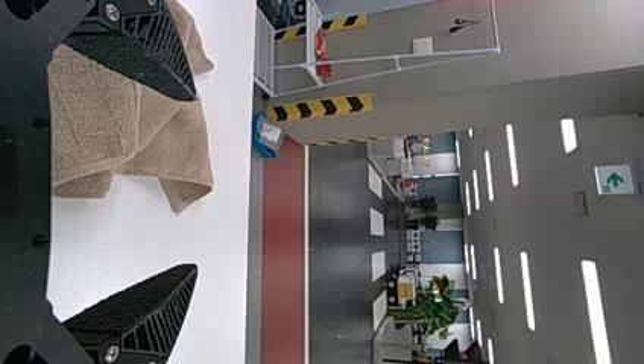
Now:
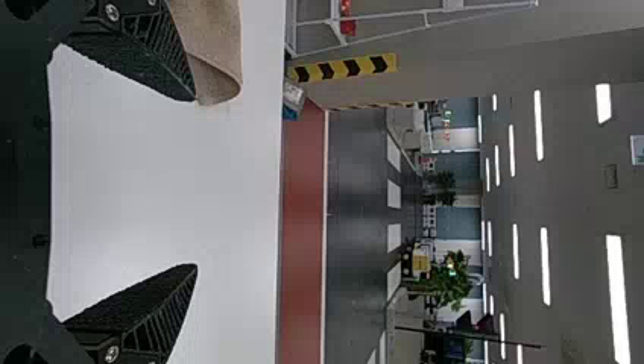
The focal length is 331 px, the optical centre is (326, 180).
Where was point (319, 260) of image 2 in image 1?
[302, 297]
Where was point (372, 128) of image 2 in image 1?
[353, 158]
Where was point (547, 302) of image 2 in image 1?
[532, 327]
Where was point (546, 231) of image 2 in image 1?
[525, 255]
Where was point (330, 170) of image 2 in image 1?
[311, 204]
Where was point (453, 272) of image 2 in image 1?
[439, 298]
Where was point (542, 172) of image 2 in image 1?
[518, 197]
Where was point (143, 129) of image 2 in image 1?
[98, 248]
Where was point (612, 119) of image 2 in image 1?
[578, 149]
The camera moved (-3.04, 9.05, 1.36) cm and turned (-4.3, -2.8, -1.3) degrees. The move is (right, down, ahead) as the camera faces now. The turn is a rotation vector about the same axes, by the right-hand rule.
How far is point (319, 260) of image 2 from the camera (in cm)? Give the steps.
In image 1: (302, 297)
Lens distortion: small
With the camera's turn undone = (302, 297) rotated by (4.3, 2.8, 1.3) degrees = (316, 269)
Shift in y = 269 - 260 = 9 px, too small to triangulate
Depth by eye ~ 302.8 cm
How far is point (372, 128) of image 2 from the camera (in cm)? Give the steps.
In image 1: (353, 158)
Lens distortion: small
With the camera's turn undone = (353, 158) rotated by (4.3, 2.8, 1.3) degrees = (370, 134)
Shift in y = 134 - 128 = 6 px, too small to triangulate
Depth by eye ~ 547.9 cm
